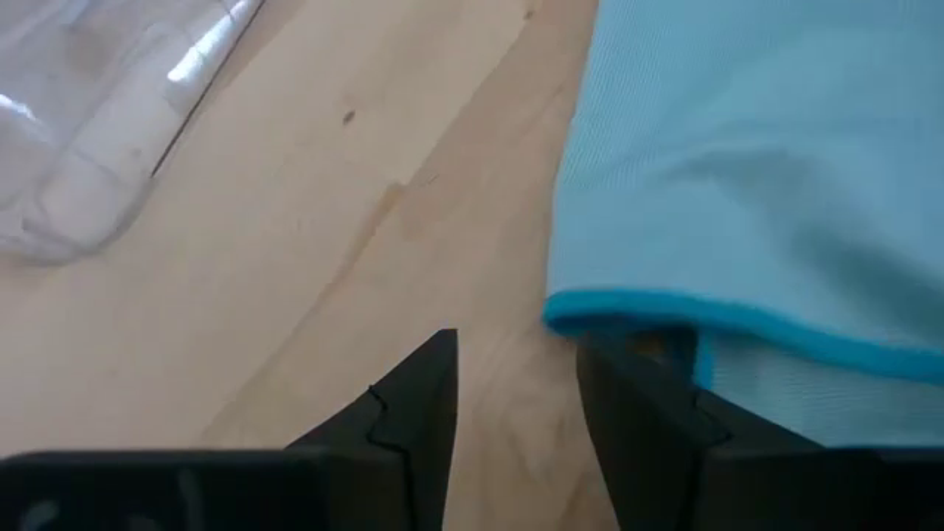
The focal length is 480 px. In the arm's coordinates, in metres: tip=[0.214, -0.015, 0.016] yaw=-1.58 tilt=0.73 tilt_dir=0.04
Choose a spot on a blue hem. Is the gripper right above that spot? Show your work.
Blue hem: at (587, 310)
Going straight down, the gripper lands at: (515, 379)
Gap right in the picture ≈ 0.020 m
Gap up in the picture ≈ 0.016 m
Picture right, in the arm's axes = (cos(yaw), sin(yaw)) = (cos(-1.58), sin(-1.58)) = (-0.009, -1.000)
Picture up, in the arm's axes = (-sin(yaw), cos(yaw)) = (1.000, -0.009)
Move = gap right · picture right + gap up · picture up = 0.020 · (-0.009, -1.000) + 0.016 · (1.000, -0.009) = (0.016, -0.020) m
New position = tip + move = (0.214, -0.015) + (0.016, -0.020) = (0.230, -0.035) m
Length of the move = √(0.016² + (-0.020)²) = 0.026 m
Lined up (within 0.02 m)? 0.026 ≥ 0.02, so no
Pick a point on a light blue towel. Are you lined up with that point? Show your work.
Light blue towel: at (748, 196)
Going straight down, the gripper lands at: (515, 379)
Gap right in the picture ≈ 0.073 m
Gap up in the picture ≈ 0.052 m
Picture right, in the arm's axes = (cos(yaw), sin(yaw)) = (cos(-1.58), sin(-1.58)) = (-0.009, -1.000)
Picture up, in the arm's axes = (-sin(yaw), cos(yaw)) = (1.000, -0.009)
Move = gap right · picture right + gap up · picture up = 0.073 · (-0.009, -1.000) + 0.052 · (1.000, -0.009) = (0.051, -0.073) m
New position = tip + move = (0.214, -0.015) + (0.051, -0.073) = (0.265, -0.088) m
Length of the move = √(0.051² + (-0.073)²) = 0.089 m
Lined up (within 0.02 m)? 0.089 ≥ 0.02, so no
